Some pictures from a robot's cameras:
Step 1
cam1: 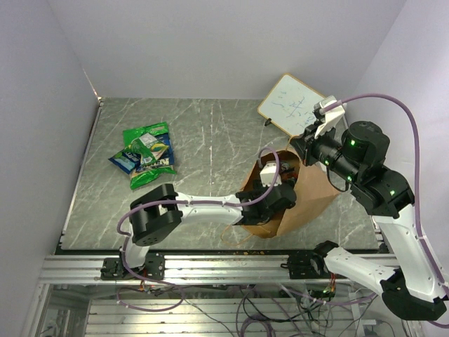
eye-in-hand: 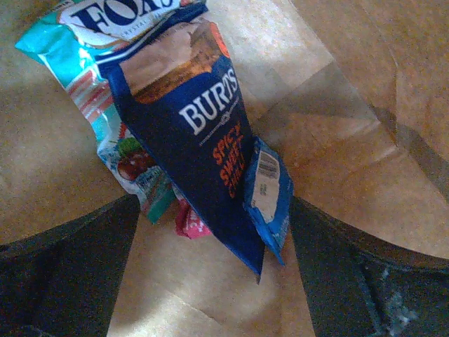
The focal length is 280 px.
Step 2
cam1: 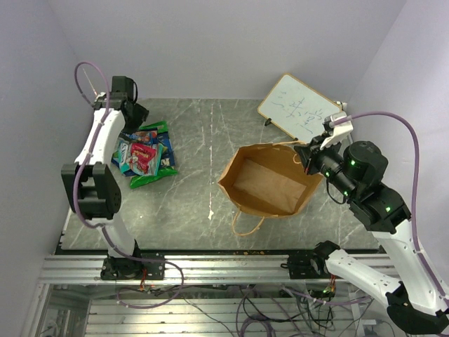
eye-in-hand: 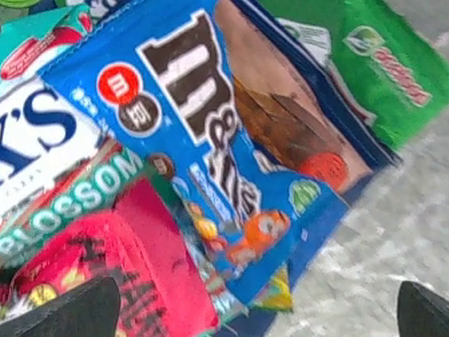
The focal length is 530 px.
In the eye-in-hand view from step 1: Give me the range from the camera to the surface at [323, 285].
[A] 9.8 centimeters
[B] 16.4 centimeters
[A] 9.8 centimeters
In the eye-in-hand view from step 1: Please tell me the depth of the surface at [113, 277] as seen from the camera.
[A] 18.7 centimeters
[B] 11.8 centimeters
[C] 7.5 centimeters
[B] 11.8 centimeters
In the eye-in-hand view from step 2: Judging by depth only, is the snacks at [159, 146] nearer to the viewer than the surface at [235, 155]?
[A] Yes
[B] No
[A] Yes
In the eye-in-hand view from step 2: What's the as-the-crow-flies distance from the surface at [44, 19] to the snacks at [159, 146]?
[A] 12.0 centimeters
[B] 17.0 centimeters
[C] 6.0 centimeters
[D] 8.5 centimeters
[C] 6.0 centimeters
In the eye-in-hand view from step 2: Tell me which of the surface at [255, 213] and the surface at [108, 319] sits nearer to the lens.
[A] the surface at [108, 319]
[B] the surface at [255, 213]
[A] the surface at [108, 319]
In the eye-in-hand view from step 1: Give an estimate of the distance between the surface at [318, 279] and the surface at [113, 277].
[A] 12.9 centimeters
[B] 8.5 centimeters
[B] 8.5 centimeters
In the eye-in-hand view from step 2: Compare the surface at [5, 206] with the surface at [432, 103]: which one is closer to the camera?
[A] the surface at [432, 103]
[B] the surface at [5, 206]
[B] the surface at [5, 206]
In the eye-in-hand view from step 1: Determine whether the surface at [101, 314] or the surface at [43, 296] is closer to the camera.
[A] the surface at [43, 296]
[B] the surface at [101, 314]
[A] the surface at [43, 296]
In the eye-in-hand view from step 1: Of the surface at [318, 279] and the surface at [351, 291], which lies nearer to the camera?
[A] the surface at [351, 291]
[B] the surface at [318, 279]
[A] the surface at [351, 291]
